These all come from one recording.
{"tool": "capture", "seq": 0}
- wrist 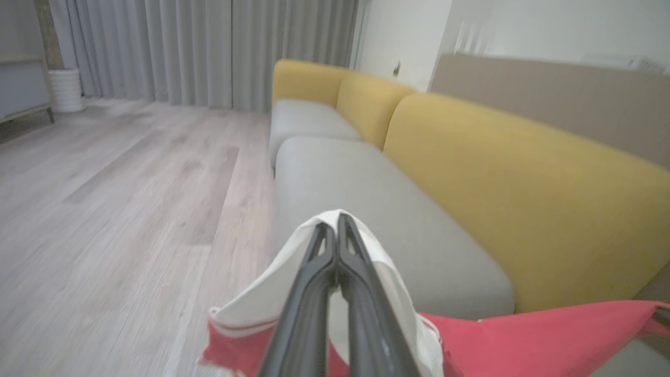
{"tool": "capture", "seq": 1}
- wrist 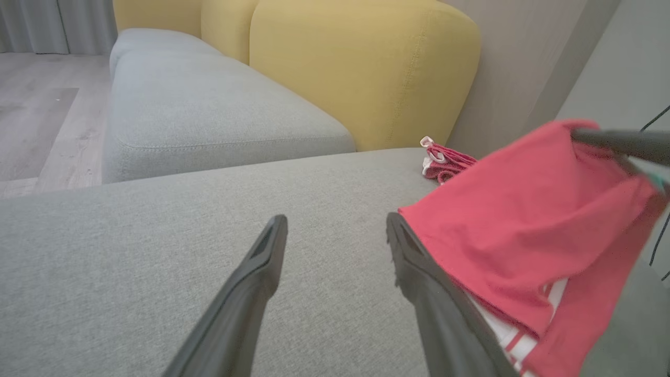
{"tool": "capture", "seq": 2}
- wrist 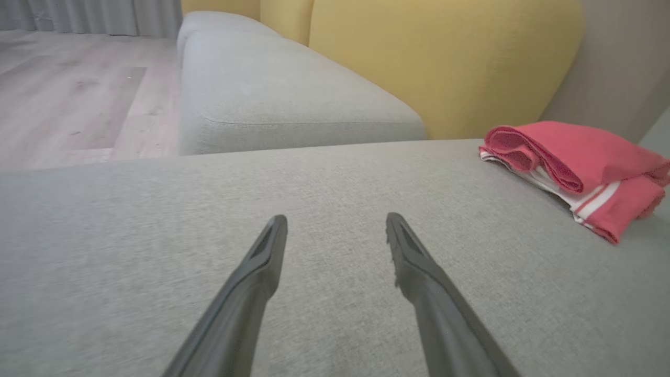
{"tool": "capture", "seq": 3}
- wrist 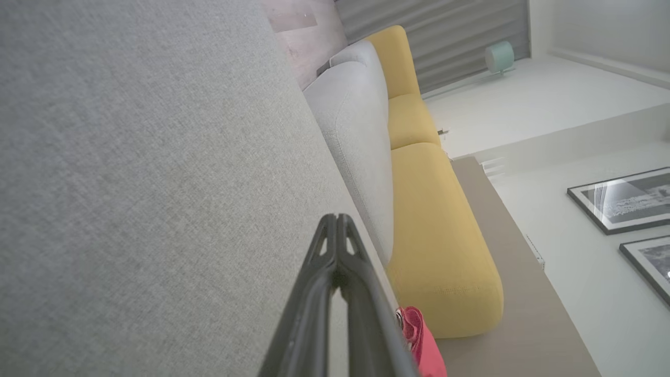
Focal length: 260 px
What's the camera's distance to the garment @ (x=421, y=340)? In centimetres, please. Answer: 50 centimetres
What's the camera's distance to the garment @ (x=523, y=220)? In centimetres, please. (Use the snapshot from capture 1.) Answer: 22 centimetres
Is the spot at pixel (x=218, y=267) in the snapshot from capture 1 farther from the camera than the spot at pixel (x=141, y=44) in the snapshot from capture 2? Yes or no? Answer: No
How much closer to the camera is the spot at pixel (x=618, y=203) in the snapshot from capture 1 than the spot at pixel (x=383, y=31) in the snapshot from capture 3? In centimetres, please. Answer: 236 centimetres
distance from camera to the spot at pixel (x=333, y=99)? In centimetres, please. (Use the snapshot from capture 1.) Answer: 83 centimetres
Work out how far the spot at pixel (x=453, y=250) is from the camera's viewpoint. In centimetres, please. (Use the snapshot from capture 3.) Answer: 92 centimetres
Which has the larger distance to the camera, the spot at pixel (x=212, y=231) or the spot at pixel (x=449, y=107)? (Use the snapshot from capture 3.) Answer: The spot at pixel (x=449, y=107)
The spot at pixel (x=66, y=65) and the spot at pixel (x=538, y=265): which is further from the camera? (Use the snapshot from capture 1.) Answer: The spot at pixel (x=66, y=65)
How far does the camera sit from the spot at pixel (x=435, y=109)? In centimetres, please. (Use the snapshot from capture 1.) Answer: 71 centimetres
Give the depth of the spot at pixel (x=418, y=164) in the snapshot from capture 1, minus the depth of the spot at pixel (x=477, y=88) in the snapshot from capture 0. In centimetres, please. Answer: -78 centimetres
